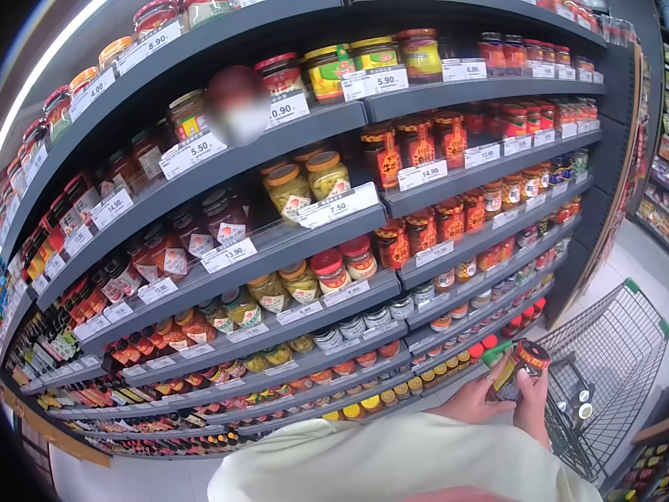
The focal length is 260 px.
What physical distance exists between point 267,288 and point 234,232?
6.37 inches

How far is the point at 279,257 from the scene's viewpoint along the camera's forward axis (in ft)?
1.619

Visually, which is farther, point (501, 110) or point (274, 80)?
point (501, 110)

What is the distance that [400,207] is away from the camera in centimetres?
43.5

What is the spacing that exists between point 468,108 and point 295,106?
1.451 feet

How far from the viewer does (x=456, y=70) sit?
0.303m

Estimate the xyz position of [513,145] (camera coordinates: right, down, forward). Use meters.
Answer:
(0.377, -0.227, 0.419)

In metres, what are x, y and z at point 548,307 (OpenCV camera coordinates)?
(1.192, 0.334, 1.055)

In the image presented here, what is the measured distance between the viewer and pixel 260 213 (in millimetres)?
489

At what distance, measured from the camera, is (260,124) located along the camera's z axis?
0.296 metres

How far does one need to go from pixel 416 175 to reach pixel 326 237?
20.2 cm

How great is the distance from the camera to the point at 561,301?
977 millimetres

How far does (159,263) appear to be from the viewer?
1.298 ft

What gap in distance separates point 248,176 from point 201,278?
204mm

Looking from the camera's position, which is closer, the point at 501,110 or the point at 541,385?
the point at 541,385

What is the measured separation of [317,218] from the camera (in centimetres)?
41.4

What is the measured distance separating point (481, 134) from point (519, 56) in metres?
0.238

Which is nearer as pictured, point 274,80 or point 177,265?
point 274,80

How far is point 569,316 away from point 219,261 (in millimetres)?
1959

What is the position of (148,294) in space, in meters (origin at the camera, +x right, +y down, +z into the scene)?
(-0.363, 0.084, 0.400)

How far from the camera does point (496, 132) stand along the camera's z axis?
0.482 m
